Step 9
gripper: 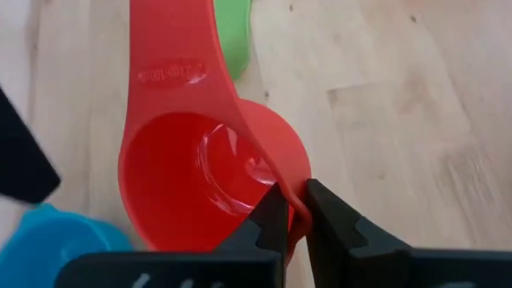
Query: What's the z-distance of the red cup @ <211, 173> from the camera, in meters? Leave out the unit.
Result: 0.136
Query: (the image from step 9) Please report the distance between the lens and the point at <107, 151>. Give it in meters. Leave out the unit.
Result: 0.216
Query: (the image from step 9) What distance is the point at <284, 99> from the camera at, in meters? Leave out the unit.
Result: 0.215
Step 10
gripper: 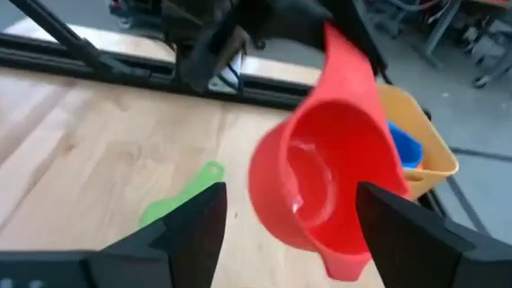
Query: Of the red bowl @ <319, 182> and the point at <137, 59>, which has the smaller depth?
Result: red bowl @ <319, 182>
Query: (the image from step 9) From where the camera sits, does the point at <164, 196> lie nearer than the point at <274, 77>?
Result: yep
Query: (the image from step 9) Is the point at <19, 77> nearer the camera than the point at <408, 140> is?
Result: nope
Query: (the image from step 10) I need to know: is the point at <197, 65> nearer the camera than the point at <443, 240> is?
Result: nope
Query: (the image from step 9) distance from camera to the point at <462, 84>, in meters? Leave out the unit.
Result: 0.206
